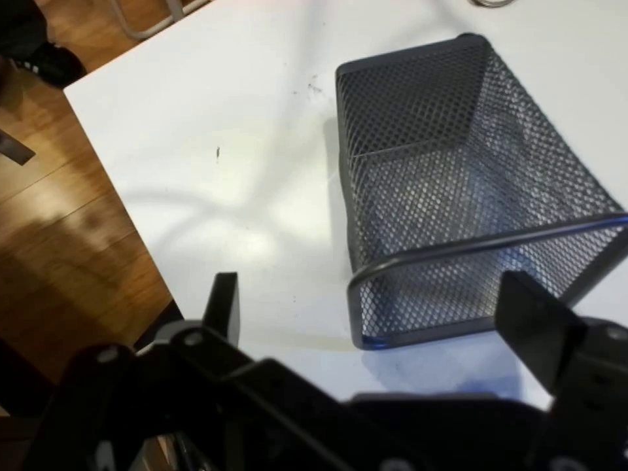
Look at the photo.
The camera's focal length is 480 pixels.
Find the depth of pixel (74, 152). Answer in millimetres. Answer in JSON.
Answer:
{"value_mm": 1171}
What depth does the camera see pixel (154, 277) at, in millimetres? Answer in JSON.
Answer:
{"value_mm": 1055}
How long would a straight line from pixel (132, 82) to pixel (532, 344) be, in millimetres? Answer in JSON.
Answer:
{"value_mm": 277}
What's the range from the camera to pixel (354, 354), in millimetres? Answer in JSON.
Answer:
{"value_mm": 236}
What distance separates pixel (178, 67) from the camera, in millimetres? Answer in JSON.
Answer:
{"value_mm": 308}
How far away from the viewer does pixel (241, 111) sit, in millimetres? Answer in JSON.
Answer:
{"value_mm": 291}
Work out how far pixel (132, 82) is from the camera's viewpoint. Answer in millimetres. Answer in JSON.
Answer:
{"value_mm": 307}
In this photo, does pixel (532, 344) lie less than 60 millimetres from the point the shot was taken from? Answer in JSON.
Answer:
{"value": false}
